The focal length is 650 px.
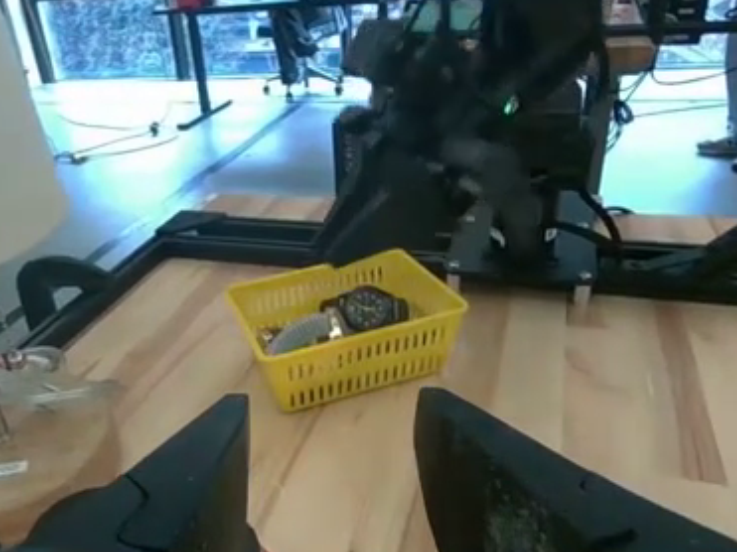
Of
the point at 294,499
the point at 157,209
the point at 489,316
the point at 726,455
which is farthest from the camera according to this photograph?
the point at 157,209

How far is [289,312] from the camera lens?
1.697 feet

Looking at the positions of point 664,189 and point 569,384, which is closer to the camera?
point 569,384

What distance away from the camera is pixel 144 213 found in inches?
118.77

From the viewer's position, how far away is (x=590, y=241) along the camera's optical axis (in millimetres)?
594

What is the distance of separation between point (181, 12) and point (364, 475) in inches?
167.61

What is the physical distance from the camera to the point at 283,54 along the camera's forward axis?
425.9 cm

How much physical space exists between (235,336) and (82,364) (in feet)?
0.423

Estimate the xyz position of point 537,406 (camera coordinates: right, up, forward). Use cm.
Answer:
(11.2, -8.8, 45.0)

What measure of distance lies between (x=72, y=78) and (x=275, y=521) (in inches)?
199.28

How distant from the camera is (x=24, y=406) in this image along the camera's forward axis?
0.386 metres

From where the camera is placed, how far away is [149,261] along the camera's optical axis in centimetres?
65.5

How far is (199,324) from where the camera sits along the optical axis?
21.93 inches

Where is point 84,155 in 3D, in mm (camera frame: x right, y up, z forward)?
(-1798, 765, 3896)

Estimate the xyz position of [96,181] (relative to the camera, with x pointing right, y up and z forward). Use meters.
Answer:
(-1.529, 0.533, 3.464)

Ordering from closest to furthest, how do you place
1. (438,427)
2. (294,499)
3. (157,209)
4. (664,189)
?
1. (438,427)
2. (294,499)
3. (664,189)
4. (157,209)

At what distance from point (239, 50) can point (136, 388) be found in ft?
14.518

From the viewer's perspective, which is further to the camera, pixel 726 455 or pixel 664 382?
pixel 664 382

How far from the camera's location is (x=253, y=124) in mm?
4281

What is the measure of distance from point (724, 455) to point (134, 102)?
4.761 meters

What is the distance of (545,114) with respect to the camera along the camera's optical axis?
519 mm

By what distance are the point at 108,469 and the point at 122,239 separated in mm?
2557

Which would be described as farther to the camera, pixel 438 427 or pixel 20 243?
pixel 20 243
